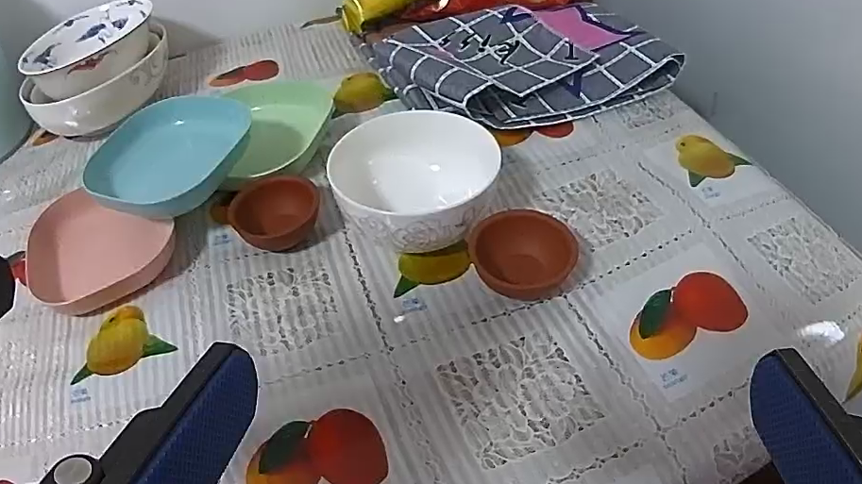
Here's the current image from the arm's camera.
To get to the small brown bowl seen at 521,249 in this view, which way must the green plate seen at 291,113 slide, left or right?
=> right
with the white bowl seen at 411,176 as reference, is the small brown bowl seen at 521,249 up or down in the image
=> down
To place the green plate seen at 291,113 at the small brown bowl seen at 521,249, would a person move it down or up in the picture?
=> down
